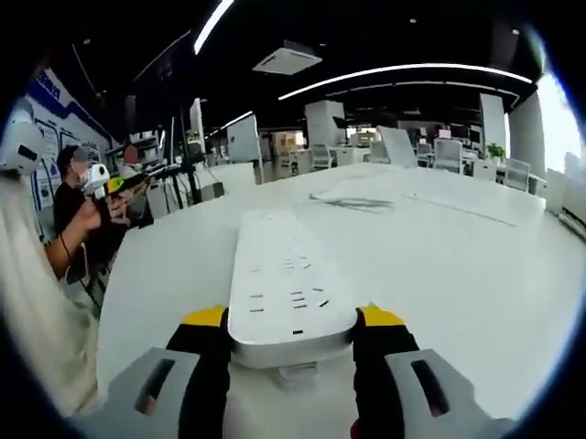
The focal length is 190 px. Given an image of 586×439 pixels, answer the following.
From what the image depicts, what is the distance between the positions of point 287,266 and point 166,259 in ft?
0.679

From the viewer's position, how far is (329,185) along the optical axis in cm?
56.5

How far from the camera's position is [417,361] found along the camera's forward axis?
0.047m

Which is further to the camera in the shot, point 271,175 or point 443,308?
point 271,175

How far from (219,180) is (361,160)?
9.072 feet

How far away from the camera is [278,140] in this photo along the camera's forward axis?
4.988 meters

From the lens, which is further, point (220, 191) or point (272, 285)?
point (220, 191)

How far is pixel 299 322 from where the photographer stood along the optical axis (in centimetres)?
8.7

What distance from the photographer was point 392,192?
441mm

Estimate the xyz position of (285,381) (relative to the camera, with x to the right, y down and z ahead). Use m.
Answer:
(-0.004, 0.092, 0.083)

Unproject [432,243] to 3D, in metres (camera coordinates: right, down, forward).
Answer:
(0.185, 0.029, 0.204)

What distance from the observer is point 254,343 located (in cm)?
7.5

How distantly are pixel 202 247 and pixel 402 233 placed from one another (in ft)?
0.954

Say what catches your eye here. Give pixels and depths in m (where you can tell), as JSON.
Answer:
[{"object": "white power strip", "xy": [286, 285], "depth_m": 0.118}, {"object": "white table", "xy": [458, 264]}]

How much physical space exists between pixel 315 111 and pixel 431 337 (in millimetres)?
6033

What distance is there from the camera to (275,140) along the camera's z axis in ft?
16.378

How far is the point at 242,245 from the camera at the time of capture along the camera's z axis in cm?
17.9

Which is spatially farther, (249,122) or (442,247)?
(249,122)
